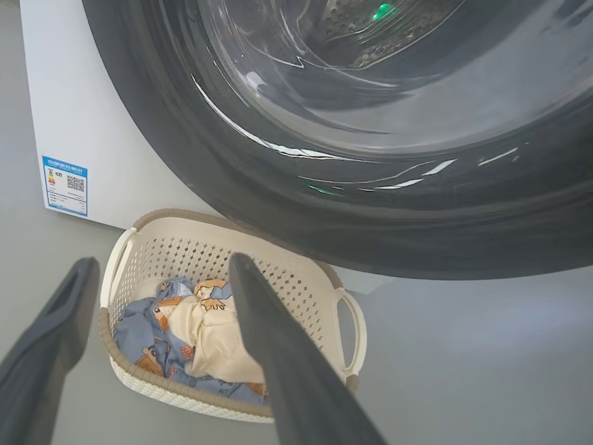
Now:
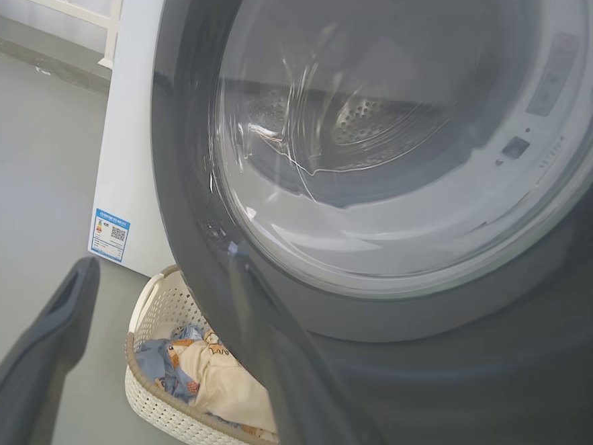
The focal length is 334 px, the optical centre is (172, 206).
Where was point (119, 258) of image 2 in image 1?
[83, 212]
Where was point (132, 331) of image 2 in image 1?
[105, 305]
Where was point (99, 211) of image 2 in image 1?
[46, 159]
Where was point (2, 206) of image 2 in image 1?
out of view
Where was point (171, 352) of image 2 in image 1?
[158, 315]
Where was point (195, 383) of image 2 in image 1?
[190, 346]
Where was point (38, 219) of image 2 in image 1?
out of view
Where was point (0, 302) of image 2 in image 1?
out of view
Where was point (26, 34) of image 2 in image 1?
out of view
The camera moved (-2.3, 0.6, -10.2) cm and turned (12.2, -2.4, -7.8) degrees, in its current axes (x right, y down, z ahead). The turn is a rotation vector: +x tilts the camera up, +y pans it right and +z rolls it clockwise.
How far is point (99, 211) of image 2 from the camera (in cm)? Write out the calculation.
Same point in image 1: (46, 159)
Lens distortion: small
Without the rotation = (46, 159) rotated by (-12.2, 2.4, 7.8) degrees = (66, 215)
Shift in x = 66 - 99 = -33 px
Pixels from centre = 66 - 172 = -106 px
Depth = (focal length * move right - pixels from centre * move ahead) / shift = (334 * (-2.3) - (-106) * (-10.2)) / (-33) = (-768.2 - 1081.2) / (-33) = -1849.4 / (-33) = 56.0 cm
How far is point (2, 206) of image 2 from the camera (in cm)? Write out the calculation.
Same point in image 1: out of view, so can't triangulate
Estimated depth ~ 68.3 cm
